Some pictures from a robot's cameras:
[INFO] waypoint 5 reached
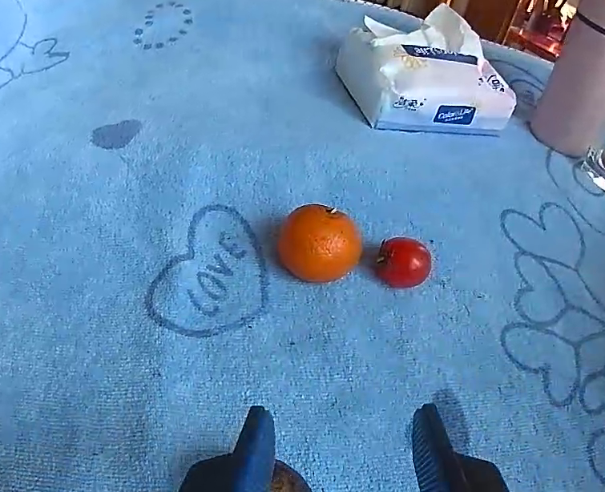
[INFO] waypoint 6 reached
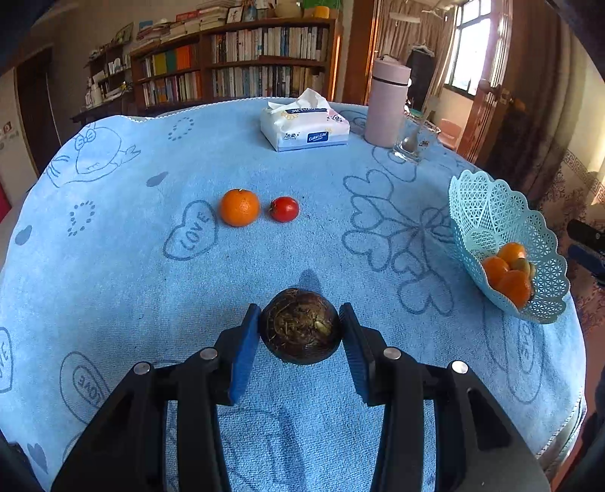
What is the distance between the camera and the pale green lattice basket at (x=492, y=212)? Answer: ~24.7 cm
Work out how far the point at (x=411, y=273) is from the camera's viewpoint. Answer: ~20.1 cm
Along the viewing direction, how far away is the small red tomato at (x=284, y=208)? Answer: ~22.2 cm
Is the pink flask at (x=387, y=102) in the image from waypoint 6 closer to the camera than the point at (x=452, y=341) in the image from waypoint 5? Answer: no
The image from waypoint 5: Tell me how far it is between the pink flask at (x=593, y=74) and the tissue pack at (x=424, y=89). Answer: ~15.9 cm
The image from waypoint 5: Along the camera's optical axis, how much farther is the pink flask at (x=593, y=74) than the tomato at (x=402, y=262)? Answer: ~10.9 cm
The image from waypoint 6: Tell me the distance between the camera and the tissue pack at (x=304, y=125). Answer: ~30.8 cm
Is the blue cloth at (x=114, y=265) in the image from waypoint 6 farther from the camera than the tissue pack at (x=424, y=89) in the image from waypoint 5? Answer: no
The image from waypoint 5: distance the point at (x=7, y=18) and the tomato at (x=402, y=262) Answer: ~36.7 cm
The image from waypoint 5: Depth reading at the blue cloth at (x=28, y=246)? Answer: ~21.9 cm
